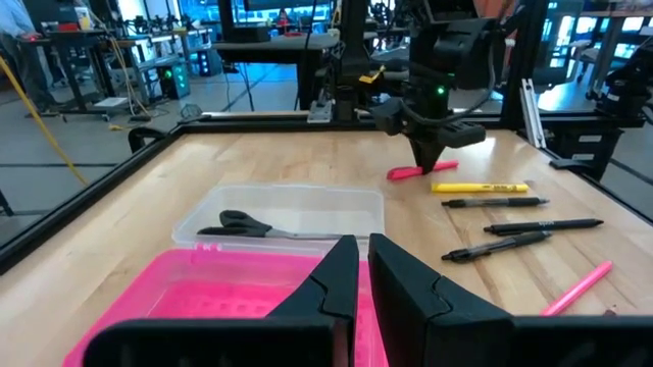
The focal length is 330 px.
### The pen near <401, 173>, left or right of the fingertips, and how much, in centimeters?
10.0 cm right or so.

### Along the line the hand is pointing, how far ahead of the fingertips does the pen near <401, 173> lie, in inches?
Around 15.5 in to go.

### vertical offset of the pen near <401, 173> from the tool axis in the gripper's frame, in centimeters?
You'd move 10.0 cm down.

